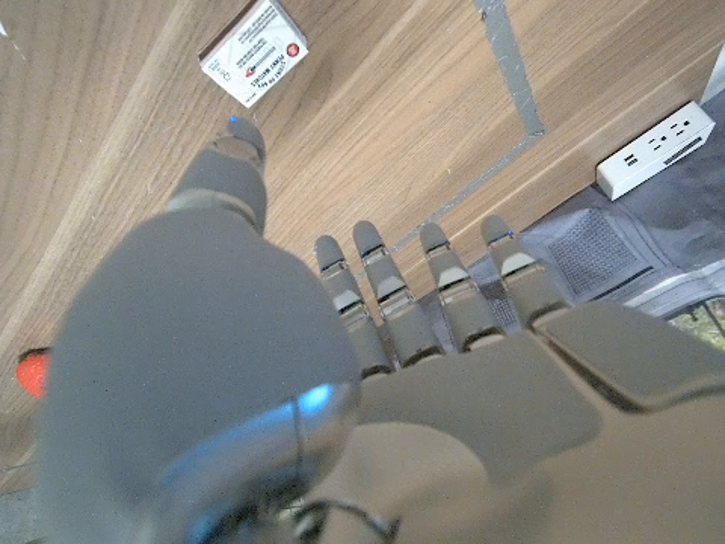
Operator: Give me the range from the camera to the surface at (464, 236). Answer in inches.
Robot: 22.3in
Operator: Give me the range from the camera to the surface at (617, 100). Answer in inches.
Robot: 15.8in
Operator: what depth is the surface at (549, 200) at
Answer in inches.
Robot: 22.7in
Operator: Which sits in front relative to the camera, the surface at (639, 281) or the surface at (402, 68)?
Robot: The surface at (402, 68)
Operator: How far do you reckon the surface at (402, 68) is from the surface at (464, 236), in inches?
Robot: 13.8in
